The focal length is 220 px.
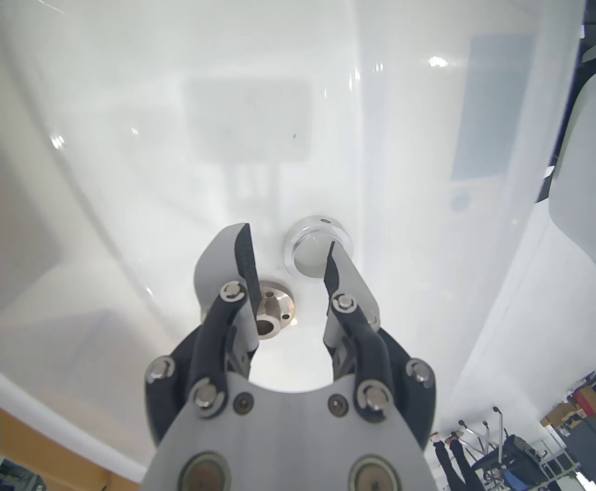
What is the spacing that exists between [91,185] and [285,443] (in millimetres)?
169

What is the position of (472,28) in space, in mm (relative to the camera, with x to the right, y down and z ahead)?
(97, -118, 104)

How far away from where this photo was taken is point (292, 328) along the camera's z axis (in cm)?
21.3

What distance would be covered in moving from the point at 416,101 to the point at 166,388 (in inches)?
7.00

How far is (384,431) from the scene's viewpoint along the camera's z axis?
0.053 metres

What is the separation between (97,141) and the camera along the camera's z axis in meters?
0.120

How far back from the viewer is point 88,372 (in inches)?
5.72

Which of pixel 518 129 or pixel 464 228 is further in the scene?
pixel 464 228

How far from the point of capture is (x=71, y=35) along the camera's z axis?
0.308ft

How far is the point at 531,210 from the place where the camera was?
0.563 ft

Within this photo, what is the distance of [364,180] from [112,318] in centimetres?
22.4

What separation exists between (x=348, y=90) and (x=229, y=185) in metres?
0.087

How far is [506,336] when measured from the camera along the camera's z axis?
0.271m

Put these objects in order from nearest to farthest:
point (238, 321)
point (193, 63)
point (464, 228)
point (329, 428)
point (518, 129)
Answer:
point (329, 428) → point (238, 321) → point (193, 63) → point (518, 129) → point (464, 228)

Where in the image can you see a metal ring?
[307,228]

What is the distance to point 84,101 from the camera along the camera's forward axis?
0.109 m

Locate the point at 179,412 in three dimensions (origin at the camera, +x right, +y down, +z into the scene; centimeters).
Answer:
(-3.3, 4.8, 6.3)

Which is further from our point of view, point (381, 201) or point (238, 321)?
point (381, 201)
